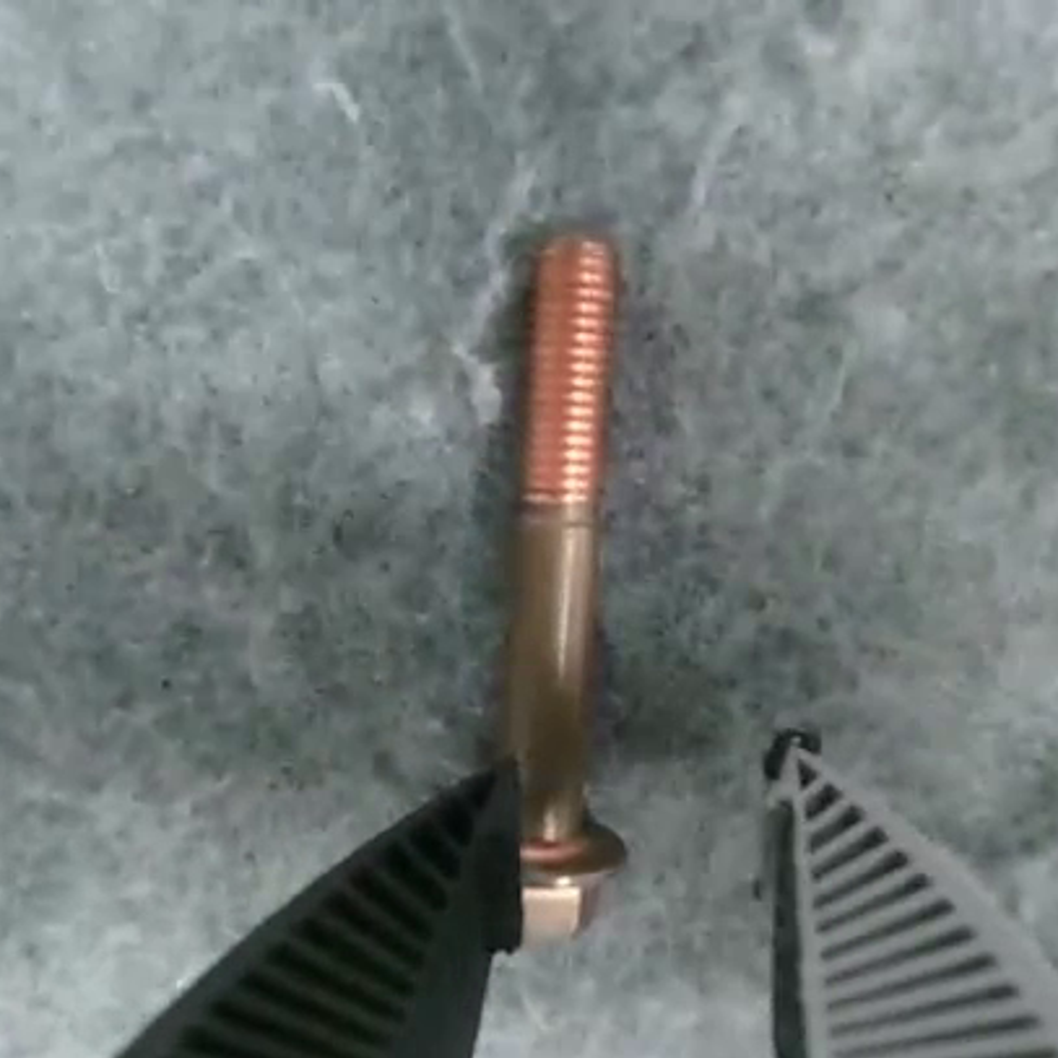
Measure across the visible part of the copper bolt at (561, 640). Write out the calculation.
Physical size: about 7.2 cm
Opposite edges: (557, 238), (564, 934)
Size in pixels = sqrt((564 - 557)^2 + (934 - 238)^2) = 696 px
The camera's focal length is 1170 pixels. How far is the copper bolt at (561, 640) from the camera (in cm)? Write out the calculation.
Distance from the camera = focal length * physical size / size in pixels = 1170 * 7.2 / 696 = 12.1 cm
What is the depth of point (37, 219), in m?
0.12
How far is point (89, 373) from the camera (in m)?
0.12
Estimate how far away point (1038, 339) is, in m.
0.12
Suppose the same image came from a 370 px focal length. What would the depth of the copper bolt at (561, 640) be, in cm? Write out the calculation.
Distance from the camera = focal length * physical size / size in pixels = 370 * 7.2 / 696 = 3.8 cm
